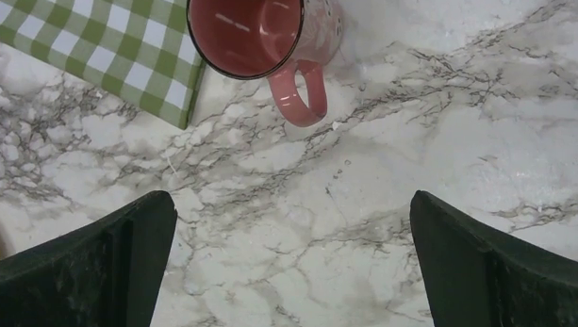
Where along the depth axis is the spot at (x=421, y=286), counting from the camera in m? -> Roughly 0.392 metres.
For this image, is the spot at (x=524, y=262) less than 0.035 metres away from the camera? Yes or no? -> No.
The spot at (x=421, y=286) from the spot at (x=524, y=262), distance in m? -> Roughly 0.339 metres.
For the log: distance between the spot at (x=204, y=119) and the spot at (x=532, y=106) in m? -> Roughly 0.308 metres.
I'm trying to tell which is farther from the camera, the spot at (x=204, y=119) or the spot at (x=577, y=47). -> The spot at (x=204, y=119).
